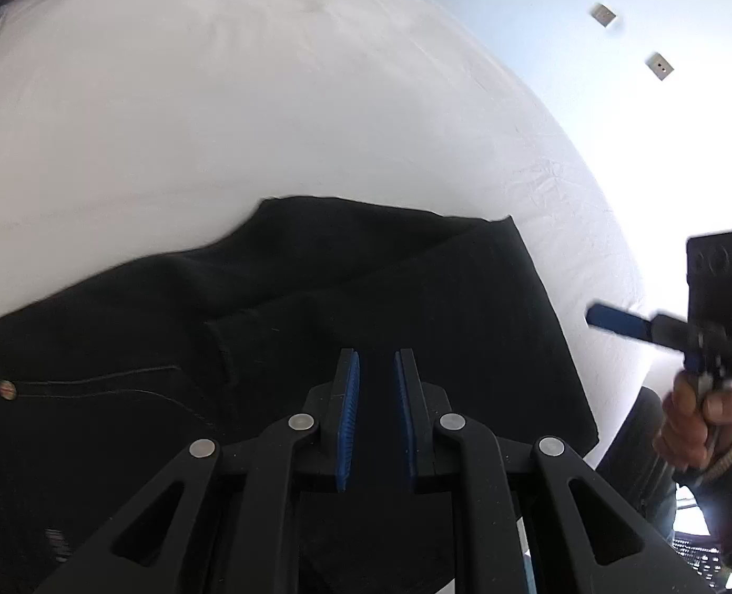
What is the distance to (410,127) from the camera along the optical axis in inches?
10.91

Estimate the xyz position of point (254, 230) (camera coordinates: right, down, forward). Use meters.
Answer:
(-0.069, -0.040, 0.188)

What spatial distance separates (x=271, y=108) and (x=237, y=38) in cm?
13.8

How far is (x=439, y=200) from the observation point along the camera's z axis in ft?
0.837

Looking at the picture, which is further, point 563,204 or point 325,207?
point 563,204

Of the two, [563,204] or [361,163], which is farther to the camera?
[563,204]

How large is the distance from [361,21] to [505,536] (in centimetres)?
54.8

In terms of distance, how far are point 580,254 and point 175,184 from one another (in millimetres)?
415

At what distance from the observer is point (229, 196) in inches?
7.50

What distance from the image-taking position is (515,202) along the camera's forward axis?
299 mm

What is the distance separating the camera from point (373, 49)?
31.9 cm

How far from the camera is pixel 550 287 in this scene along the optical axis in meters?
0.284

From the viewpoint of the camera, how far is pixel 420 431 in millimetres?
77

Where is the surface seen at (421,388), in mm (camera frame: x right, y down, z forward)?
(16, 27, 92)

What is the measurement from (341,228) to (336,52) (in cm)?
24.3

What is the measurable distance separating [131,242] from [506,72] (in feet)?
2.100

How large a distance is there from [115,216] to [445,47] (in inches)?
20.80

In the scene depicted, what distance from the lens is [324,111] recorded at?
0.244 meters

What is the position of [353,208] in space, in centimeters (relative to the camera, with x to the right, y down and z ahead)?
(-0.9, -6.1, 21.7)

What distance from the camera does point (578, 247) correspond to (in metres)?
0.330

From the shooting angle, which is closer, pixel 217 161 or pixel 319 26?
pixel 217 161
